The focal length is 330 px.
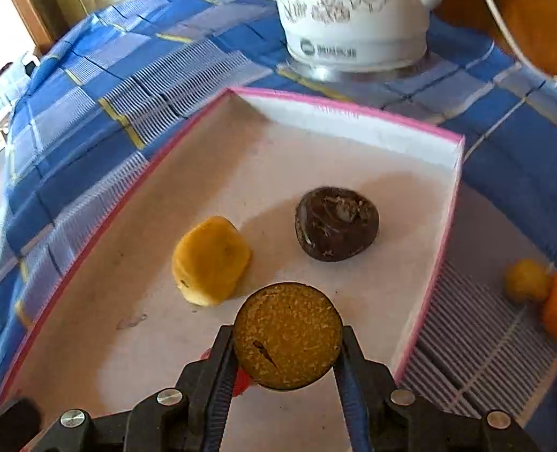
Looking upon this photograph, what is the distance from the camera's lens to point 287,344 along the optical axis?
3.76 inches

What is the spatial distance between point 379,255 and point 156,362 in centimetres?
13.7

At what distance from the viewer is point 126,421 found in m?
0.068

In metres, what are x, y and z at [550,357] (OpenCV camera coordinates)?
(0.153, 0.071, 0.127)

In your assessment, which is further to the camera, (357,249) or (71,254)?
(71,254)

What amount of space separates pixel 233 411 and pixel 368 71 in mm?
288

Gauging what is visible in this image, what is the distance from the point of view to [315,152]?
229 millimetres

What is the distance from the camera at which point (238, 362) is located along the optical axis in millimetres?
104

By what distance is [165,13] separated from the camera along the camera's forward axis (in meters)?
0.566

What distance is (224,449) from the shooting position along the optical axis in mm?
130

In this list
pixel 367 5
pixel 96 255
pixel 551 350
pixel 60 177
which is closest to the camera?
pixel 551 350

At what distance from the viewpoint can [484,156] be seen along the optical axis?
204 millimetres

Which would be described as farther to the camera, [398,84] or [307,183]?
[398,84]

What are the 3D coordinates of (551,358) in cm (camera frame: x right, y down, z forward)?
(15.4, 7.2, 12.6)

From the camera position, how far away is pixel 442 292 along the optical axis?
160 millimetres

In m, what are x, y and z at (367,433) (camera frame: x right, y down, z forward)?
(0.021, 0.050, 0.066)

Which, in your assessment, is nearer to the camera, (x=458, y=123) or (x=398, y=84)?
(x=458, y=123)

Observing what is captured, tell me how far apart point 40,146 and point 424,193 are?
1.457 feet

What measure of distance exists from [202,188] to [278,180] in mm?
55

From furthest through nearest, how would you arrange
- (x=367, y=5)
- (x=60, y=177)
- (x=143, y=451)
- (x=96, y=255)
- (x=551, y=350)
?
(x=60, y=177), (x=367, y=5), (x=96, y=255), (x=551, y=350), (x=143, y=451)

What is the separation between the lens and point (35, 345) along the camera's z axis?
0.155 metres

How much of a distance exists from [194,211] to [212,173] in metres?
0.035

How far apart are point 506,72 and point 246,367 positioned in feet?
1.263
